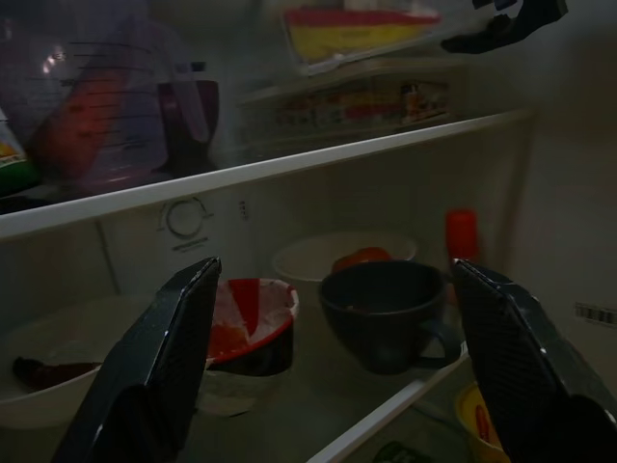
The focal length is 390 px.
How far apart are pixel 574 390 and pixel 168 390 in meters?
0.067

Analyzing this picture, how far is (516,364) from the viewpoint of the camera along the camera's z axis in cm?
7.4

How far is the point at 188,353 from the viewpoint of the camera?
0.078 meters

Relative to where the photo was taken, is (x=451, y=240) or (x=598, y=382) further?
(x=451, y=240)

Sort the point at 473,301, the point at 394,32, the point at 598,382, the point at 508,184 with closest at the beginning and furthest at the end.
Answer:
the point at 598,382
the point at 473,301
the point at 394,32
the point at 508,184

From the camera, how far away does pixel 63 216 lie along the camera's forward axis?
0.130 m

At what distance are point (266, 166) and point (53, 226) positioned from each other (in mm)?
85

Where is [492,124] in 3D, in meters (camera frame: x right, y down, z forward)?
(0.129, -0.073, 0.280)

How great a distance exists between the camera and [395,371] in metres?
0.281

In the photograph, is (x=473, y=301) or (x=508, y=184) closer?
(x=473, y=301)

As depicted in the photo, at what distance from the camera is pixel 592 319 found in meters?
0.345

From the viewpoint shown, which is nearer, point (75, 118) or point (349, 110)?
point (75, 118)

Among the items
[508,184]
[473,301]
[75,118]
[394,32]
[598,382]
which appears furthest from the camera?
[508,184]

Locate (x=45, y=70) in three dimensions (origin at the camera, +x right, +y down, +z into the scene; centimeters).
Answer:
(-13.4, -7.8, 19.8)

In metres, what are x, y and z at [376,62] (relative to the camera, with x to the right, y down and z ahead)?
(0.047, -0.119, 0.285)

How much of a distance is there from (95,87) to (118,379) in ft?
0.650

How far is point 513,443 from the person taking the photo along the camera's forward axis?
73 millimetres

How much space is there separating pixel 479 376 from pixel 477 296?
18mm

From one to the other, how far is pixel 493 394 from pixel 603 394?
23 millimetres

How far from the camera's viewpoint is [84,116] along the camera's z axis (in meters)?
0.210

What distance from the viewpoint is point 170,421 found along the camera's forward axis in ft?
0.224

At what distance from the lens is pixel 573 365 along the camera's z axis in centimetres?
6.6
